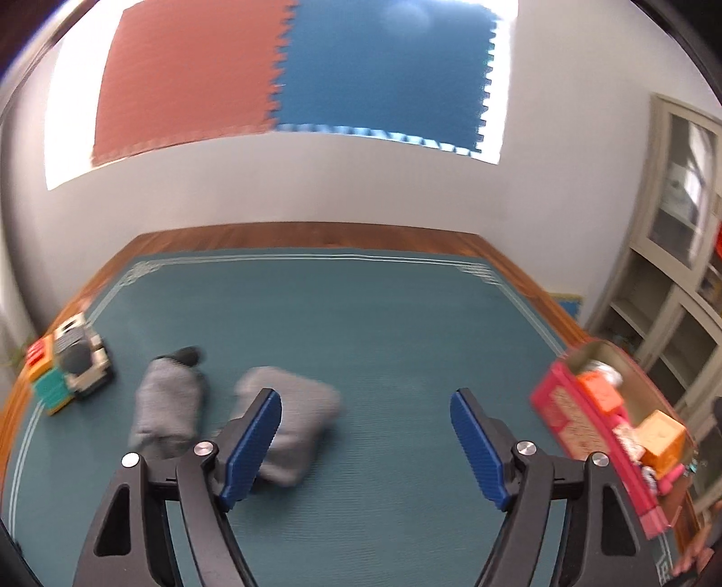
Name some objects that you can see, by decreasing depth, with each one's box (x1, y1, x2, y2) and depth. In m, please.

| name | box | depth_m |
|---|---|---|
| gray cloth | [233, 367, 341, 486] | 0.190 |
| gray cloth | [129, 357, 203, 459] | 0.174 |

